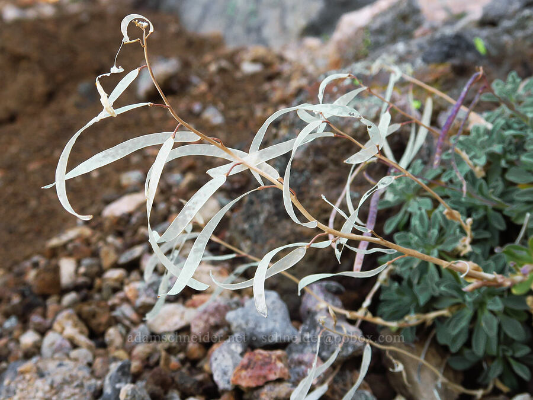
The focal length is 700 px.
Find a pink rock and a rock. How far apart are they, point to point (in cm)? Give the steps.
Pink rock: pixel (260, 368), depth ≈ 24.7 cm
Rock: pixel (262, 324), depth ≈ 26.3 cm
Difference across the image ≈ 1.3 cm
Depth difference = 26.3 - 24.7 = 1.6 cm
Distance = √(difference across the image² + depth difference²) = √(1.3² + 1.6²) = 2.1 cm
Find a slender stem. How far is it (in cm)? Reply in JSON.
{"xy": [320, 225], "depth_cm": 19.3}
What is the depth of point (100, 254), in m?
0.336
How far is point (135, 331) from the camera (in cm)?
28.6
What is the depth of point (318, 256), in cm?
28.7
